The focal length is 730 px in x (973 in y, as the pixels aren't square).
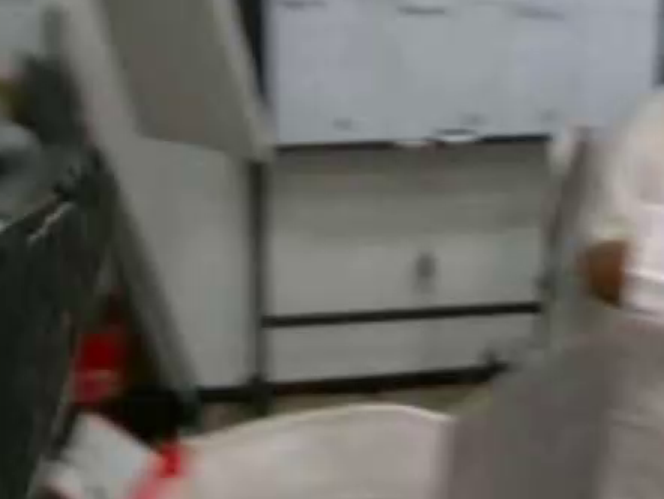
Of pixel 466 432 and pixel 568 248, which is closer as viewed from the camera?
pixel 466 432

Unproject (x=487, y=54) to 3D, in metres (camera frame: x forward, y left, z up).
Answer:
(2.942, -0.635, 0.596)

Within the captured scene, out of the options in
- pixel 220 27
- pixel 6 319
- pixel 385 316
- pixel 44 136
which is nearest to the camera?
pixel 6 319

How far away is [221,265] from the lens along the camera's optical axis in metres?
3.043

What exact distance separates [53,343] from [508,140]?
3.031 meters

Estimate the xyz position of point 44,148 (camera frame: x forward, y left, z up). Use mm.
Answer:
(2344, 916, 244)

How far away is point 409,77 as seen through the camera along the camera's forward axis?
2.869m

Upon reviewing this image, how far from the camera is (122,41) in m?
1.825

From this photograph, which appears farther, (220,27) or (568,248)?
(568,248)

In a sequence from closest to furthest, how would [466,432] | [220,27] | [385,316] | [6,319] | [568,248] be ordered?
1. [6,319]
2. [466,432]
3. [220,27]
4. [568,248]
5. [385,316]

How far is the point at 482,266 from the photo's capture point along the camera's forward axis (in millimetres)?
3273

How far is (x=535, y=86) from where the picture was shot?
301.3cm

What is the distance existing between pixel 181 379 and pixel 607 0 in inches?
83.56

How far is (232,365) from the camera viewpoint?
3131 mm

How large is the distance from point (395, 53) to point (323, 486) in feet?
8.789

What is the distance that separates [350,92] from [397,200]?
0.478 metres

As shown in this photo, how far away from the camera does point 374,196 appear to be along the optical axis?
3.106 meters

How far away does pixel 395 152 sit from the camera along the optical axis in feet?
10.120

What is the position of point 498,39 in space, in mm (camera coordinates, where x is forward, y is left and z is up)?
(2946, -680, 643)

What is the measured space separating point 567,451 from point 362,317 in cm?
283.6

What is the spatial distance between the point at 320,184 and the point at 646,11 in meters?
1.511

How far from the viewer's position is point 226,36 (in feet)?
5.078

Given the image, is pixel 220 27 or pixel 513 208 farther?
pixel 513 208
